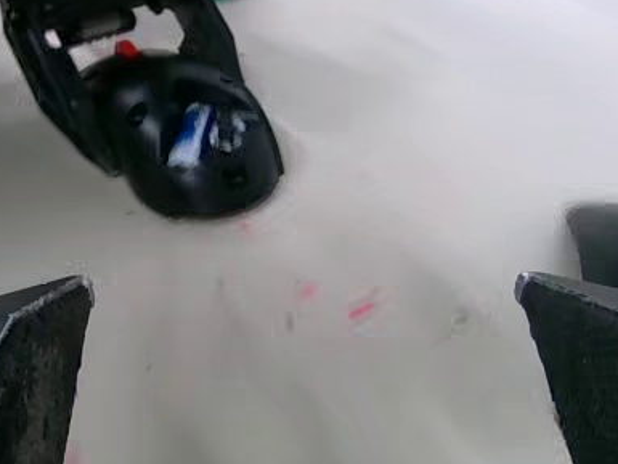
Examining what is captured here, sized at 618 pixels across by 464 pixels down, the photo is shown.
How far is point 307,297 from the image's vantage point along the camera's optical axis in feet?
0.697

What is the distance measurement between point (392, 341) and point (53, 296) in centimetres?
13.3

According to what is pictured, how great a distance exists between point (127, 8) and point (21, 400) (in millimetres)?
252

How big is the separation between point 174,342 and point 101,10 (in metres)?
0.162

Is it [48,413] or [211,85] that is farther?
[211,85]

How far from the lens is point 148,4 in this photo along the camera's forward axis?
0.290 m

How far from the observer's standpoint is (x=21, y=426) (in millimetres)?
68

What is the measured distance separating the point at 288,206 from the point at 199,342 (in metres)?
0.076

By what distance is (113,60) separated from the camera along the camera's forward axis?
259 millimetres

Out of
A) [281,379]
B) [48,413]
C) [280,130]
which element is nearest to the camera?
[48,413]

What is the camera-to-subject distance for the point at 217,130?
9.01 inches

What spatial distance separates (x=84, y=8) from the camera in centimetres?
26.6

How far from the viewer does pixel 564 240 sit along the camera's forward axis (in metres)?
0.240

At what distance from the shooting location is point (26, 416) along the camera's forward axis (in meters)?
0.070

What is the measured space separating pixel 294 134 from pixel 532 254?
11.3cm

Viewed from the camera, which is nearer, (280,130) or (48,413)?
(48,413)

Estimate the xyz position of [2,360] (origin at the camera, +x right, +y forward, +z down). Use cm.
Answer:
(-3.3, 6.5, 1.4)

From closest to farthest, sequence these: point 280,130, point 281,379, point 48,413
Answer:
point 48,413
point 281,379
point 280,130

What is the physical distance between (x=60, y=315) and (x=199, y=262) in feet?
0.454

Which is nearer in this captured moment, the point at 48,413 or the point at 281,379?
the point at 48,413

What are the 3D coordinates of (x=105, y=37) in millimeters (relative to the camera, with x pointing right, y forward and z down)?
(-94, 285, -89)

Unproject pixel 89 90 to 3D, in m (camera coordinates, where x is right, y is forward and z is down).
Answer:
(-0.087, 0.244, -0.056)

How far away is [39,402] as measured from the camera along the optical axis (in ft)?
0.243
